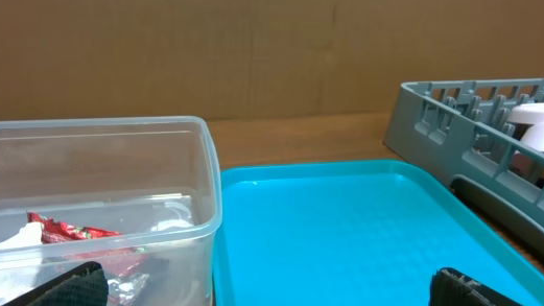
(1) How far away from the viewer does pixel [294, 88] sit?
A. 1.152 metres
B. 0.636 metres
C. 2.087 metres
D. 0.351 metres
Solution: B
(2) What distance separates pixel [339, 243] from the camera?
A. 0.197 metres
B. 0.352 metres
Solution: B
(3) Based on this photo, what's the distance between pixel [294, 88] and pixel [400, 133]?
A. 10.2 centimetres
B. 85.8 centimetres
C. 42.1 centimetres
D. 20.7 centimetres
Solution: D
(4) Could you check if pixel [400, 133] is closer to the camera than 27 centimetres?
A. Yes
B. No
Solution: B
